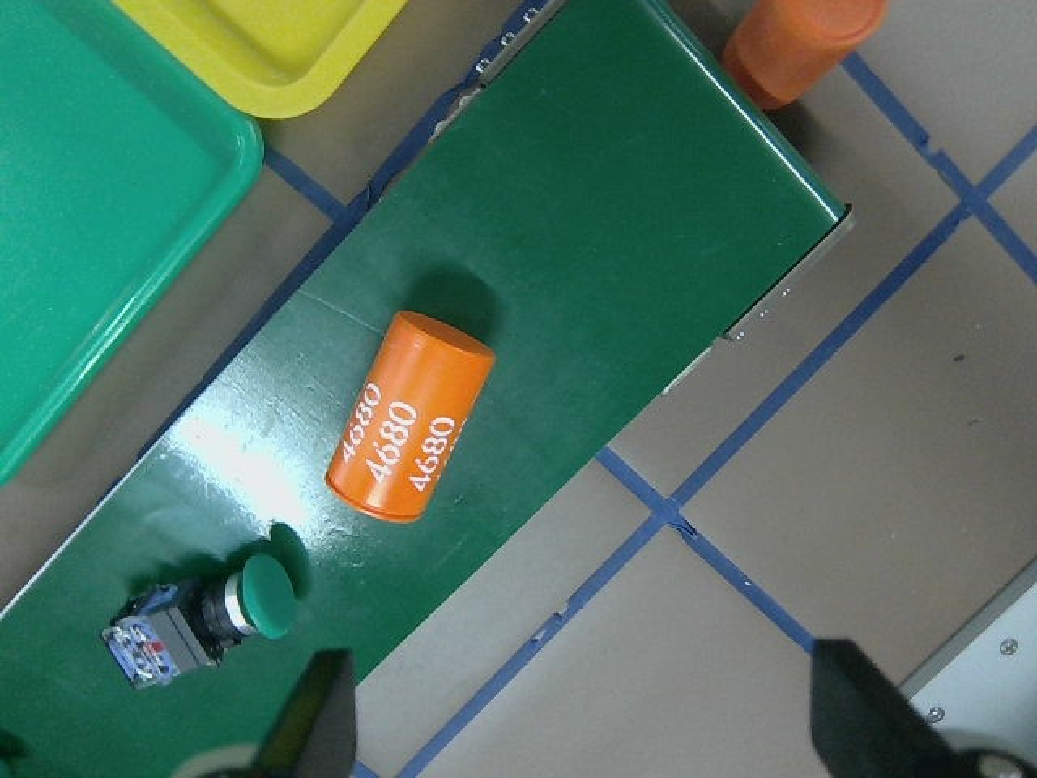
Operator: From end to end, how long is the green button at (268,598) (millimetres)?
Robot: 40 millimetres
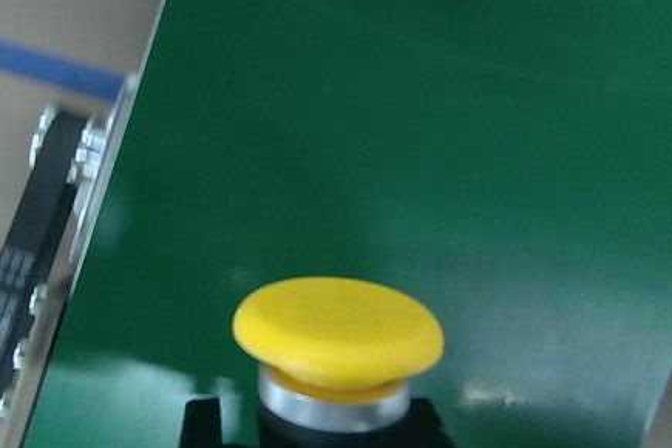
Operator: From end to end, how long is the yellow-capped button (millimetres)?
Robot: 35 millimetres
